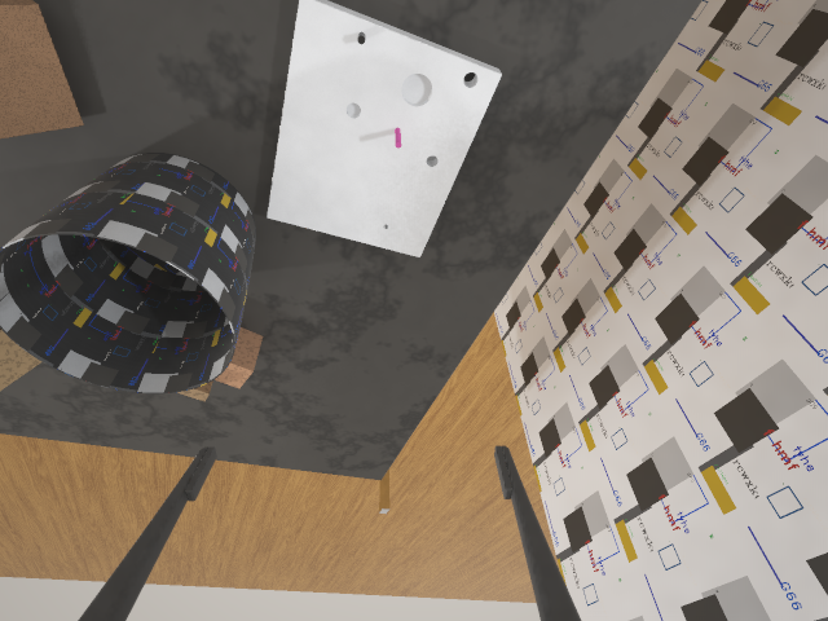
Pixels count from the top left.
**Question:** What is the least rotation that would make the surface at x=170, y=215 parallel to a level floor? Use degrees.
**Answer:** 85°.

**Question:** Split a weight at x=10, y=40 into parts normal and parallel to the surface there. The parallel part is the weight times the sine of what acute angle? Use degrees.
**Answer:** 42°.

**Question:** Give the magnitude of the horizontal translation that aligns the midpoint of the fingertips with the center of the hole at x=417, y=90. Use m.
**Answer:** 0.057 metres.

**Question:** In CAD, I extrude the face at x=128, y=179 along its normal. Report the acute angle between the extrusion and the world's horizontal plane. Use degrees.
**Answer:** 6°.

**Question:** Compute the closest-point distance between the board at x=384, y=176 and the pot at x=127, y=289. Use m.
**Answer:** 0.015 metres.

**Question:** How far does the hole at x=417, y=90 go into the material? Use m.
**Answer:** 0.006 metres.

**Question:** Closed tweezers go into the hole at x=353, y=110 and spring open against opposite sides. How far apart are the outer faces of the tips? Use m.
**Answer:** 0.011 metres.

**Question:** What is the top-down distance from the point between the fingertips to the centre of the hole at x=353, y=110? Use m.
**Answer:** 0.034 metres.

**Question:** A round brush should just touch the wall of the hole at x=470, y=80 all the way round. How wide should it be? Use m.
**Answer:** 0.010 metres.

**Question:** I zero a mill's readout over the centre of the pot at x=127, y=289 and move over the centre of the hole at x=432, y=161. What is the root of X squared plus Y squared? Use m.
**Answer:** 0.229 metres.

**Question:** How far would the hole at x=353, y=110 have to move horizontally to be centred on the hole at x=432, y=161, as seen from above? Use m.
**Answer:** 0.071 metres.

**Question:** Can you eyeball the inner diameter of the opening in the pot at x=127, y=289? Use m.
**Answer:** 0.150 metres.

